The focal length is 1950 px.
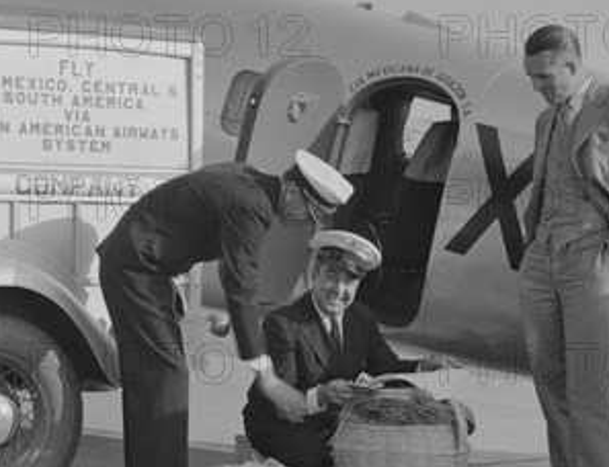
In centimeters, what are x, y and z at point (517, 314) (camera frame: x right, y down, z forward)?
(104, 40, 957)

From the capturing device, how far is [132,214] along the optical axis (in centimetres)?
801

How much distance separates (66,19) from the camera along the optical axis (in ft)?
27.8

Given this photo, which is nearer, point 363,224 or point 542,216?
point 542,216

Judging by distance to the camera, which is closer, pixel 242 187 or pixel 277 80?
pixel 242 187

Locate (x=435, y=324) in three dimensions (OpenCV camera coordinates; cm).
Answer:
(67, 46, 991)

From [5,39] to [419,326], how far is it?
9.27 feet

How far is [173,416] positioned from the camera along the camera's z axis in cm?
795

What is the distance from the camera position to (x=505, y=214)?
9550 millimetres

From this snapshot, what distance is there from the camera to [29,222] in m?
8.38

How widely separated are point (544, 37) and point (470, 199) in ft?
5.89

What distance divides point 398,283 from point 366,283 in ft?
0.61

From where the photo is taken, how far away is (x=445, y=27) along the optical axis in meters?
10.6

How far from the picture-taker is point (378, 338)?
8585mm

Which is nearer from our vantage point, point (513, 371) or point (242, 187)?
point (242, 187)

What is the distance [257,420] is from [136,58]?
1.72 metres

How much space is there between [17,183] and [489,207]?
249cm

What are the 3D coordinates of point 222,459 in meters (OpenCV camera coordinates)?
(-0.45, 1.25, 10.68)

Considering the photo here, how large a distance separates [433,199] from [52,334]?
8.09 ft

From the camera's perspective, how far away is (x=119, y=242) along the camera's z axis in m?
7.96

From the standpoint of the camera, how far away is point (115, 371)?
8324 mm
